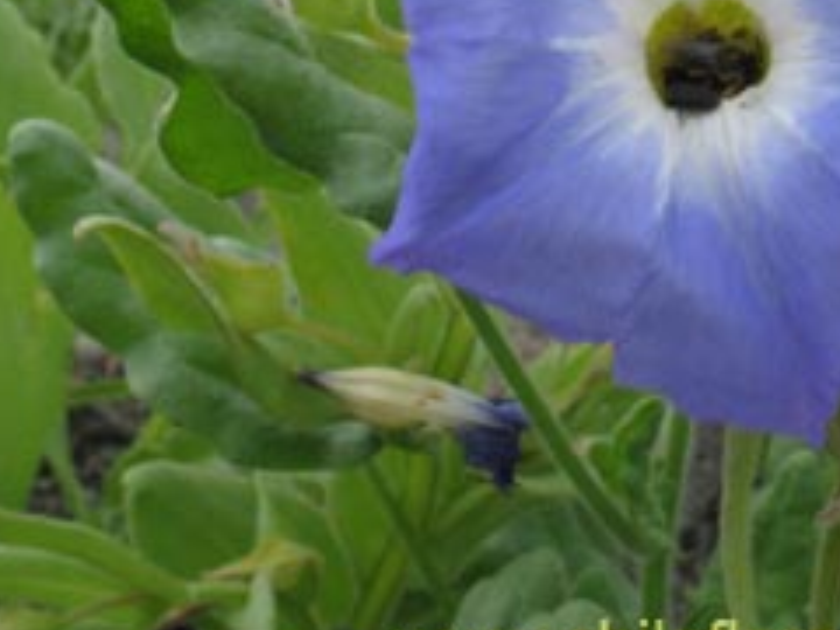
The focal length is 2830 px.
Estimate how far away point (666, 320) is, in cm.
16.6
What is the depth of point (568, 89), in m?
0.17
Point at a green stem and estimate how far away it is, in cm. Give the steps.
Pixel: (554, 432)
Edge pixels: (456, 292), (638, 551)
Apparent span = sqrt((638 - 456)^2 + (551 - 292)^2) = 317 px
Real span ≈ 2.2 cm
Distance = focal length * real span / apparent span = 2830 * 2.2 / 317 = 19.6 cm
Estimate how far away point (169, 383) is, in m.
0.20
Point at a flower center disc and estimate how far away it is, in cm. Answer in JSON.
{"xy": [705, 54], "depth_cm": 17.7}
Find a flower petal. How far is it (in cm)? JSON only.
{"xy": [792, 299], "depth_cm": 16.6}
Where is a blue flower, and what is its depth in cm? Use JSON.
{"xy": [733, 50], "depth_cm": 17.7}
